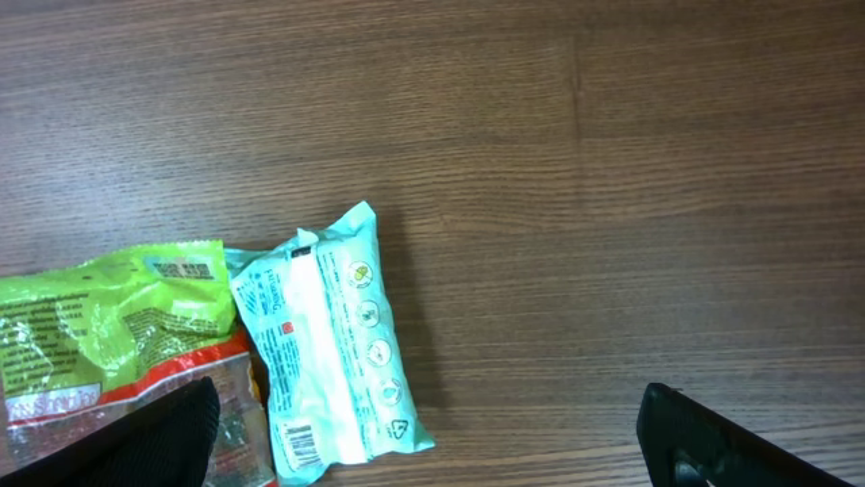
[request] Tell me the along-axis distance from the gripper's tips to the teal packet at (331, 353).
[a] 47 mm
[b] 93 mm
[c] 183 mm
[reply] b
[request] Before grasping the teal packet at (331, 353), does the gripper need to go left?
[a] No
[b] Yes
[reply] b
